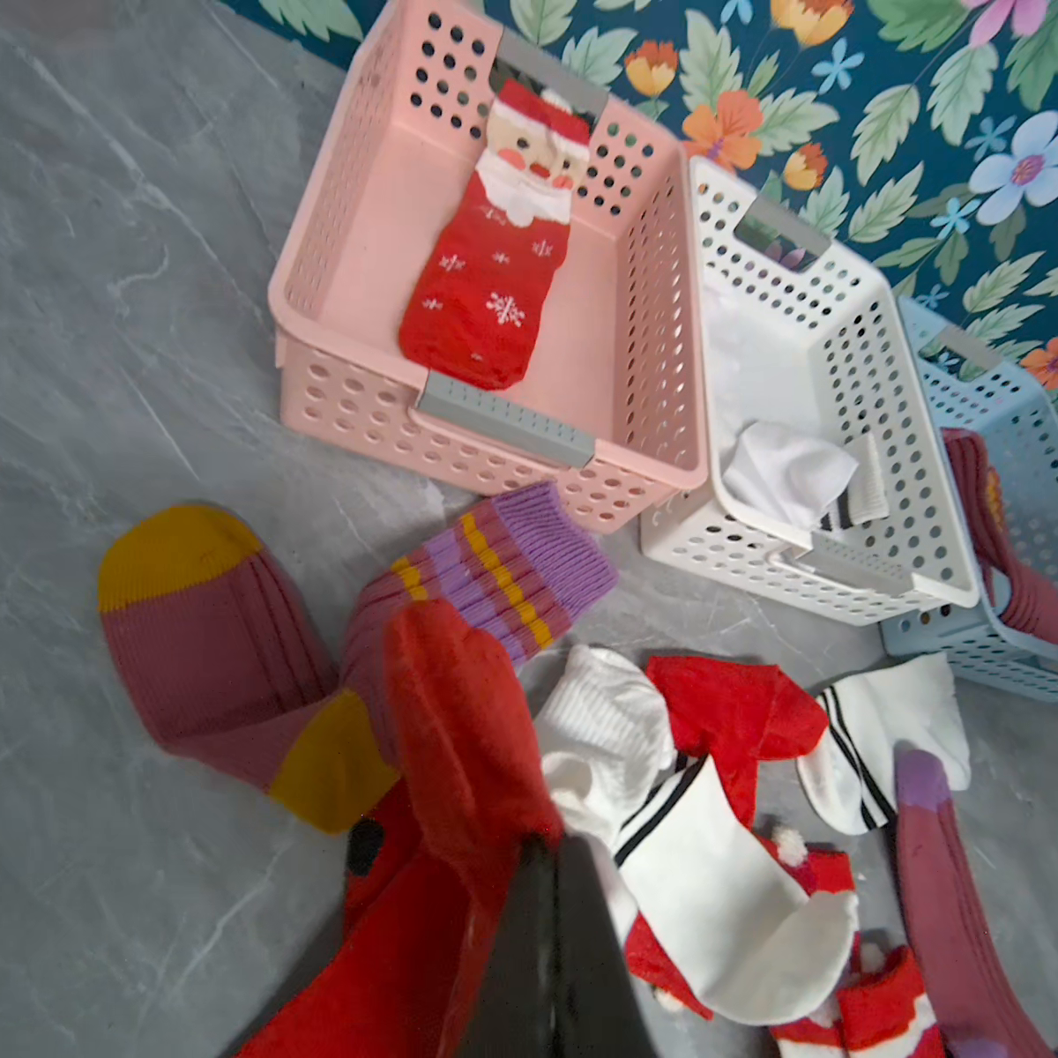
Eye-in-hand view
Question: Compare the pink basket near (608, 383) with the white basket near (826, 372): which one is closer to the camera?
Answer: The pink basket is nearer the lens.

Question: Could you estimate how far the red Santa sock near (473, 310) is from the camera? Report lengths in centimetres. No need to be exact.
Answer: 37 cm or so.

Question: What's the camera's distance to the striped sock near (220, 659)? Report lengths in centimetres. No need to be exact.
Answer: 24 cm, roughly.

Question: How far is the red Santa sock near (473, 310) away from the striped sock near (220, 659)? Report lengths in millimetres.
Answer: Roughly 234 mm in a straight line.

